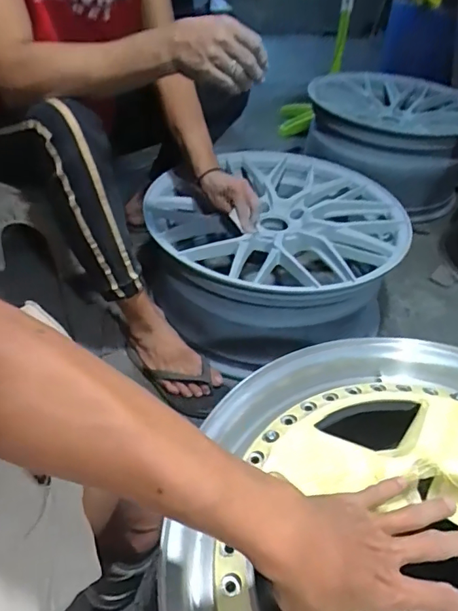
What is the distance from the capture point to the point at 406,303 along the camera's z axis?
117.6 cm

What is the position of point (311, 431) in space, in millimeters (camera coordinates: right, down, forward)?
(81, 125, 472)

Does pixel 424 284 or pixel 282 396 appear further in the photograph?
pixel 424 284

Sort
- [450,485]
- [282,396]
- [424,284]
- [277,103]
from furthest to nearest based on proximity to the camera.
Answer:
1. [277,103]
2. [424,284]
3. [282,396]
4. [450,485]

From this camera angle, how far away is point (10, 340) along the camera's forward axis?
24.1cm

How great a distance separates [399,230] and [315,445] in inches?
25.42

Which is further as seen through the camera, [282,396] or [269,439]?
[282,396]

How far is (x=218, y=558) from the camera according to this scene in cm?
38.4

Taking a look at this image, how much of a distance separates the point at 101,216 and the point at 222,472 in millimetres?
585

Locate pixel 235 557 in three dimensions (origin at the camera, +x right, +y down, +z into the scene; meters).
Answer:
(0.005, 0.203, 0.384)

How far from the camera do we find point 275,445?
0.460 meters

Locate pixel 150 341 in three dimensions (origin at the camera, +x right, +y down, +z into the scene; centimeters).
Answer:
(-15.6, 7.2, 94.5)

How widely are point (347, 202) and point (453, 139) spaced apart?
0.510 m

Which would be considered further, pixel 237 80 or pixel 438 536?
pixel 237 80

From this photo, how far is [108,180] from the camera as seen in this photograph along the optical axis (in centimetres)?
80.9

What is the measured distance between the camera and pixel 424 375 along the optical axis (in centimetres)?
54.0

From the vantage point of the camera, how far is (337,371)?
1.777 ft

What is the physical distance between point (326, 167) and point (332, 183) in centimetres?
12.0

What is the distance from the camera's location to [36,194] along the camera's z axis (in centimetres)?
101.7

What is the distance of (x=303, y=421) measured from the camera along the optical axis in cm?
48.2

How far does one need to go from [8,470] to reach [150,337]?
26.00 inches

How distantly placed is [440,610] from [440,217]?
4.482ft

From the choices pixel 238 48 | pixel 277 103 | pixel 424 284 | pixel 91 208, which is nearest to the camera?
pixel 238 48
